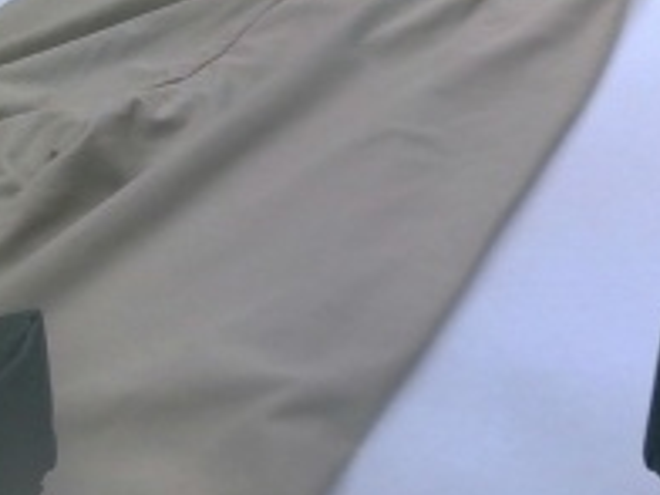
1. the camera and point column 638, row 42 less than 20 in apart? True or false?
true
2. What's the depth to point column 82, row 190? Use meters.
0.259 m
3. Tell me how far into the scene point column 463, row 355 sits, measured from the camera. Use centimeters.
19.8 cm
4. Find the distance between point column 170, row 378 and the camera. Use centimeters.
19.5 cm
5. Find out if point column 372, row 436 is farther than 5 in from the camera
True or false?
true
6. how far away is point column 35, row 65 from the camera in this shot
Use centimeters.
32.5 cm
